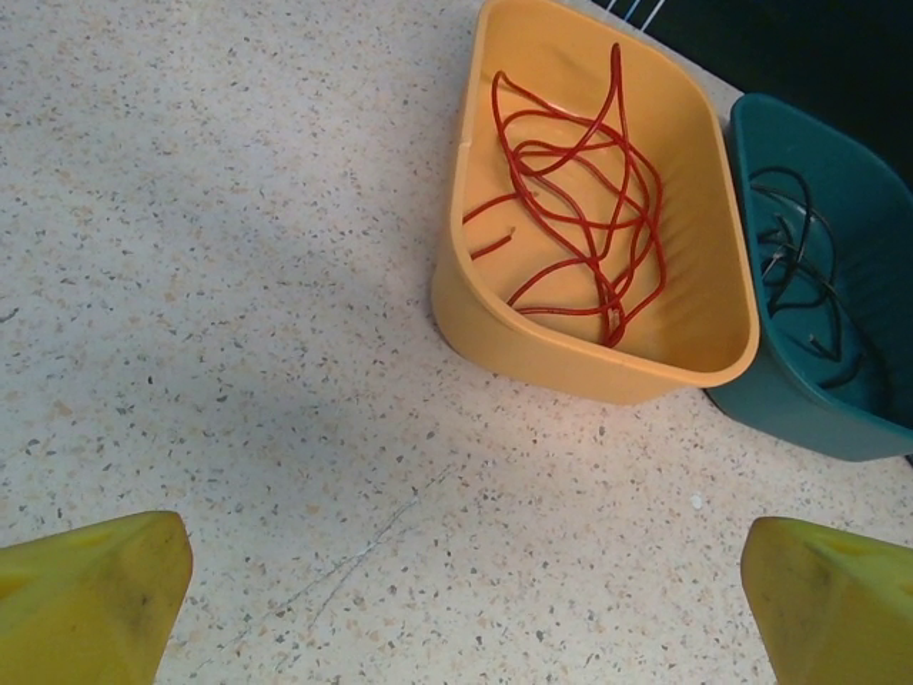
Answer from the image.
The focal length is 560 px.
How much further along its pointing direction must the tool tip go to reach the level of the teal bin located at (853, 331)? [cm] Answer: Approximately 29 cm.
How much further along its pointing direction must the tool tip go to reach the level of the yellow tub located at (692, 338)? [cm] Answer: Approximately 20 cm.
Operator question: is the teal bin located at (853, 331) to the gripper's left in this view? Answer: No.
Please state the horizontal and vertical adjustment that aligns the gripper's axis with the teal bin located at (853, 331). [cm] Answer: It's 28 cm right and 10 cm down in the gripper's frame.
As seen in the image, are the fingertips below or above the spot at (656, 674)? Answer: The fingertips appear above the spot at (656, 674) in the image.
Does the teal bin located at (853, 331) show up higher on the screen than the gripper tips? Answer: Yes.
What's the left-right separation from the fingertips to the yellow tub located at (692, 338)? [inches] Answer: 5 in right, roughly.
